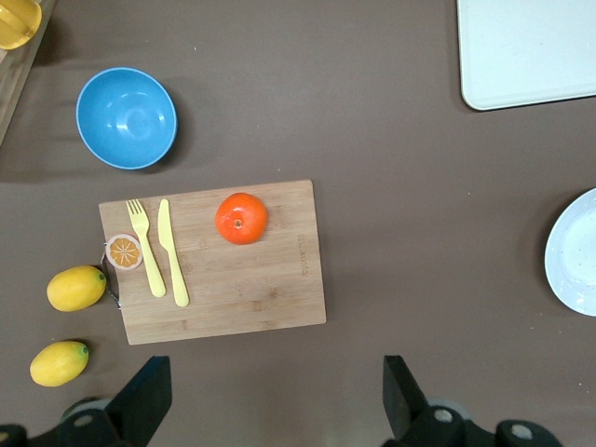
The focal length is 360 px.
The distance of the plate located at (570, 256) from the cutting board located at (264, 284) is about 51 cm.
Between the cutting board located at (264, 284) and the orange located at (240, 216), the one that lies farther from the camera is the cutting board.
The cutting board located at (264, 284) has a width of 32 cm.
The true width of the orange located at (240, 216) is 7 cm.
